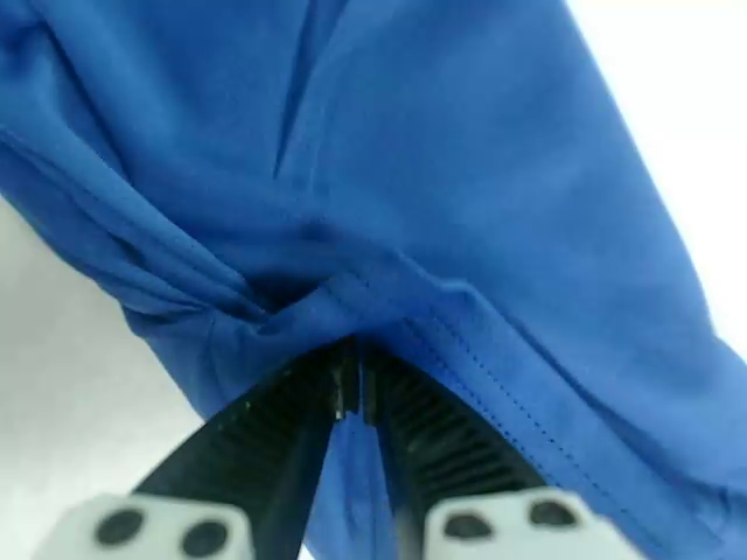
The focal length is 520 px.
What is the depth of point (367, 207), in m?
0.126
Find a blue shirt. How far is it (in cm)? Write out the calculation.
Pixel: (385, 175)
Edge pixels: (92, 279), (697, 279)
Size in the image = 697 - 92 = 605 px
Real size ≈ 15.0 cm
Depth = focal length * real size / size in the image = 520 * 15.0 / 605 = 12.9 cm
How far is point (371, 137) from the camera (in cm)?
12.5
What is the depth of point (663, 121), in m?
0.133
